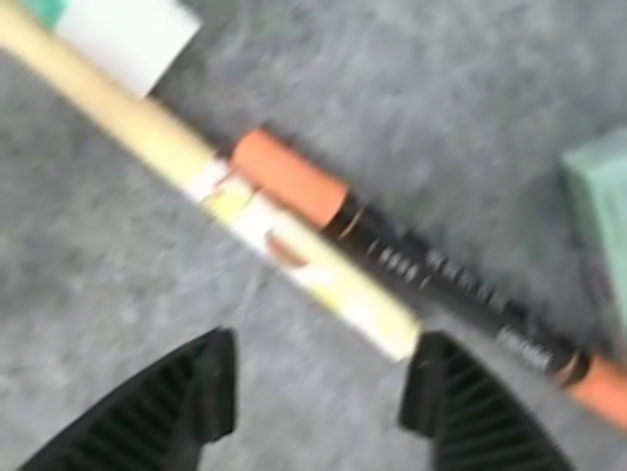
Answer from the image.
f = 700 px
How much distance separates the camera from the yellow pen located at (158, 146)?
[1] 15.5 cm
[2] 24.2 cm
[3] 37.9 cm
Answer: [1] 15.5 cm
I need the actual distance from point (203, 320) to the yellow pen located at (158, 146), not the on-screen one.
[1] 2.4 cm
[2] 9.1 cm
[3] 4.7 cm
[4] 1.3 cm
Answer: [3] 4.7 cm
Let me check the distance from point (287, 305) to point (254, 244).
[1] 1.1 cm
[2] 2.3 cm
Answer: [2] 2.3 cm
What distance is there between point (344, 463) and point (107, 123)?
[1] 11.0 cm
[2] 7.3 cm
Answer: [1] 11.0 cm
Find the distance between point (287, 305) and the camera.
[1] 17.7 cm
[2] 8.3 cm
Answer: [1] 17.7 cm
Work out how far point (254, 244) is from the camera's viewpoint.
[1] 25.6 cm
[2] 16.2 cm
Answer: [2] 16.2 cm
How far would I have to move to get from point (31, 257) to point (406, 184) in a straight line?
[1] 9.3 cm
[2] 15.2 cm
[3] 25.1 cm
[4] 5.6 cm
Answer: [1] 9.3 cm
